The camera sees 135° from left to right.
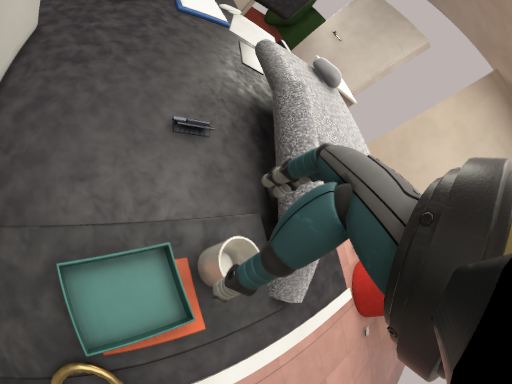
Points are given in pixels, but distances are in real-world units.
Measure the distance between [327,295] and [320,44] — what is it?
400.7cm

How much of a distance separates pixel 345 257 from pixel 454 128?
2303 mm

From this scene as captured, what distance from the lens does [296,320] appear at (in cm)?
47.7

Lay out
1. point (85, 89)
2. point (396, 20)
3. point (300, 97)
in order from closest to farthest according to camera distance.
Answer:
point (85, 89), point (300, 97), point (396, 20)

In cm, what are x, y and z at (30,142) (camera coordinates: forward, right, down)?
(23.4, -41.2, -9.0)

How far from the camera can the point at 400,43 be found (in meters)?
2.12

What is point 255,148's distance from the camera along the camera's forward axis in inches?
24.70

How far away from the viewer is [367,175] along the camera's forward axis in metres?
0.07

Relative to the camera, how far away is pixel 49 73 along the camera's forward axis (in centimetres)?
27.8

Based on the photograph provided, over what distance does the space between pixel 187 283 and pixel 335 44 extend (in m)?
3.99

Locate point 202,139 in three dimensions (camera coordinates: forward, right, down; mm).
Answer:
(510, -131, -129)

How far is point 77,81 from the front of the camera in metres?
0.33

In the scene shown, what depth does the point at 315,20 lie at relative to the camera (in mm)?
3568

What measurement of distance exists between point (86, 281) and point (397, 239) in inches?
13.80

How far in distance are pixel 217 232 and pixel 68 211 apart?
0.935 ft

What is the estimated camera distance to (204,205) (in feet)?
1.46

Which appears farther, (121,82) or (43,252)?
(121,82)

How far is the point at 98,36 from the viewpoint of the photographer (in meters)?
0.39

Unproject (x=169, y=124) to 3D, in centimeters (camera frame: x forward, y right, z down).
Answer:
(46.2, -20.1, -15.7)

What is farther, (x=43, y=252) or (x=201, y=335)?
(x=201, y=335)

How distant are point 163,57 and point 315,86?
543 millimetres

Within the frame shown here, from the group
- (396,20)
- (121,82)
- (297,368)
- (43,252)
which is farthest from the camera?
(396,20)

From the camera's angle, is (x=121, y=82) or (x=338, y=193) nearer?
(x=338, y=193)
